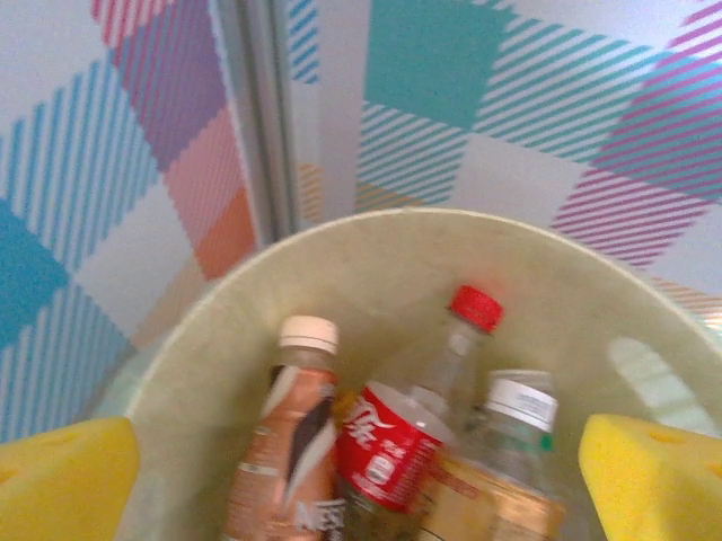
Hey, are your fingertips off to the right of the bottle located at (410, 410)? Return a boolean.

false

In image terms, is the needed movement of the white label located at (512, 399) to the left or to the right to align it with the gripper?

left

